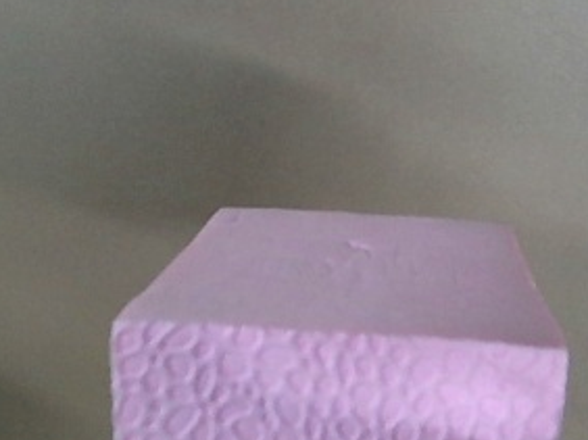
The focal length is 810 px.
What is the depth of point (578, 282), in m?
0.294
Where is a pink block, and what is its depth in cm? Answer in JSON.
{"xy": [340, 382], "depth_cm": 10.7}
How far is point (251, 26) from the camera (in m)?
0.289
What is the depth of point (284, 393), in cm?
10.7
